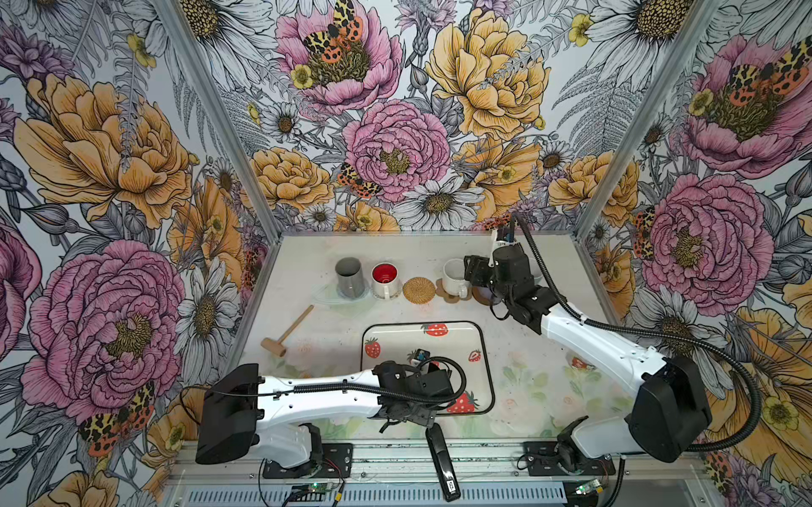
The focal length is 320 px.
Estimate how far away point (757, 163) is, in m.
0.638
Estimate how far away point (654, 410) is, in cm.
42.5
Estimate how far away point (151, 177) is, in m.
0.692
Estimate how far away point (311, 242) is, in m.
1.245
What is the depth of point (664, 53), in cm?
82.6
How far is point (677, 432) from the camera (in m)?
0.425
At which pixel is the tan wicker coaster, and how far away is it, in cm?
(419, 290), 107.1 cm
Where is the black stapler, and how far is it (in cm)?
(448, 478), 69.5 cm
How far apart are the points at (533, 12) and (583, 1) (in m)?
0.111
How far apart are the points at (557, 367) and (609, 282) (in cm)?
41.7
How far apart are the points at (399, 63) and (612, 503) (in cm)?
114.9
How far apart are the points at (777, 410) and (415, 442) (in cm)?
72.2
